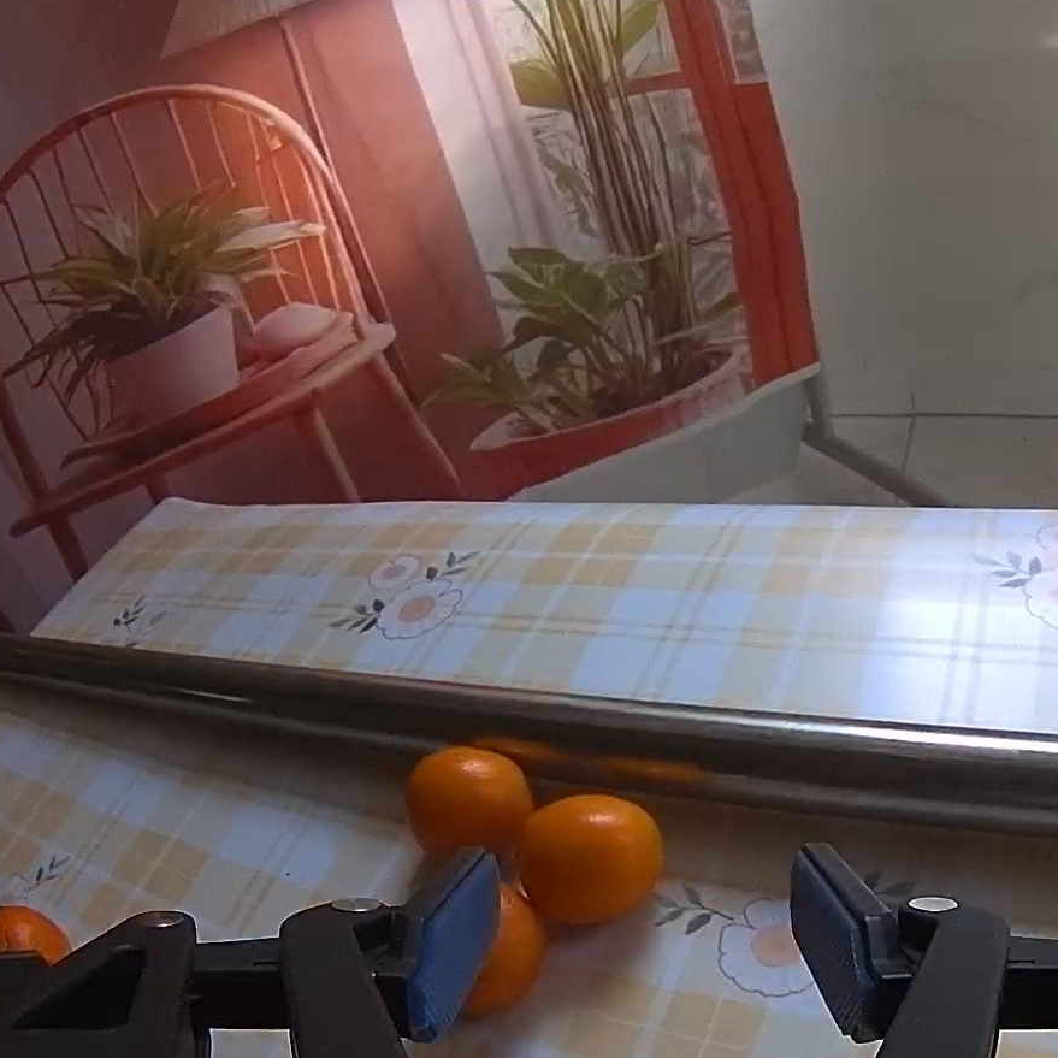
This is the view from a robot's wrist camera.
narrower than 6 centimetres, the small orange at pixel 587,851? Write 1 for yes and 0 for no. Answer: 1
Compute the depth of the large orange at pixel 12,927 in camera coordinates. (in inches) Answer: I'd estimate 7.3 inches.
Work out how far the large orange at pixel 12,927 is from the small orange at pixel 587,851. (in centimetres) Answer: I get 16.0 centimetres.
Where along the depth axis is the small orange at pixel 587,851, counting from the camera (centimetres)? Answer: Its depth is about 23.3 centimetres.
